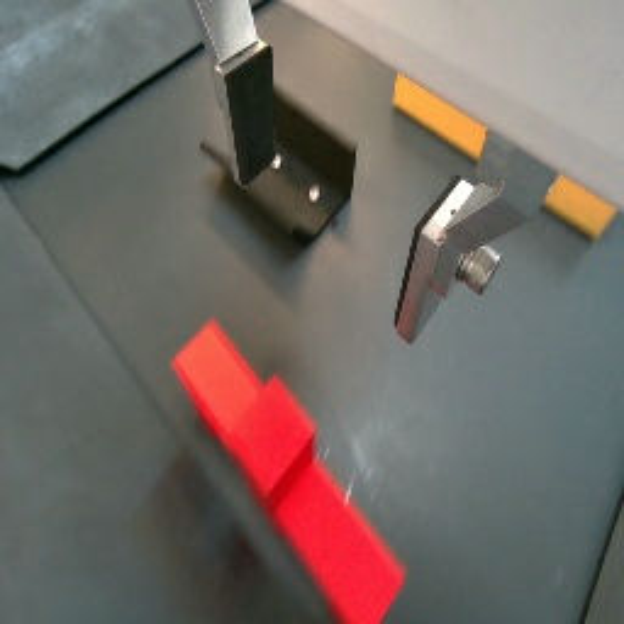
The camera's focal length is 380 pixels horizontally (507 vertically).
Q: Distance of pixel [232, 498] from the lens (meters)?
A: Its depth is about 0.265 m.
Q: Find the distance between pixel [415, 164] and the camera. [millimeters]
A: Estimated at 398 mm.
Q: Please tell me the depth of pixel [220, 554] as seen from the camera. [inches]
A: That's 9.0 in.
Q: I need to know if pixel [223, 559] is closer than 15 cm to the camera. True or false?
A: false
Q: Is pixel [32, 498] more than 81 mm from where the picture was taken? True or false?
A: true
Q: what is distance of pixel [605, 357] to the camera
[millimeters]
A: It's 308 mm away.
